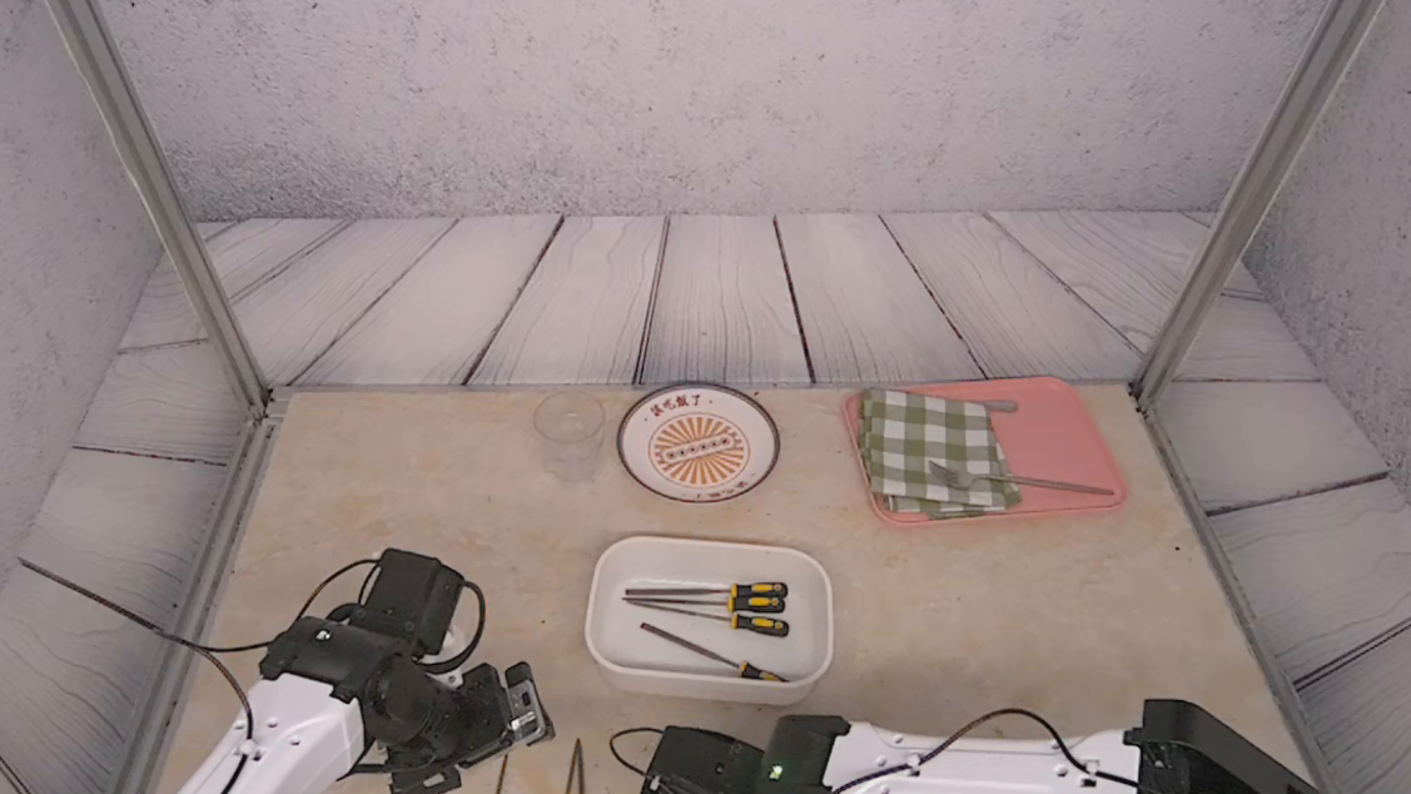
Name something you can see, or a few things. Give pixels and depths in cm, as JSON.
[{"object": "pink plastic tray", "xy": [1057, 455], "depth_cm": 116.1}, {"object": "green checkered cloth", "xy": [902, 435], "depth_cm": 116.8}, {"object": "round orange patterned plate", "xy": [695, 440], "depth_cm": 117.9}, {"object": "metal utensil on tray", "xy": [952, 477], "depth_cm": 112.5}, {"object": "clear plastic cup", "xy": [569, 426], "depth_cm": 114.9}]
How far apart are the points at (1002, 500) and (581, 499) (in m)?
0.49
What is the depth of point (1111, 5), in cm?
90.5
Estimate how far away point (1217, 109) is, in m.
0.98
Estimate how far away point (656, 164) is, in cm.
103.4
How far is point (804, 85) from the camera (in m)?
0.97
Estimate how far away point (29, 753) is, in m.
0.82
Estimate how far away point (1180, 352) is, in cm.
119.5
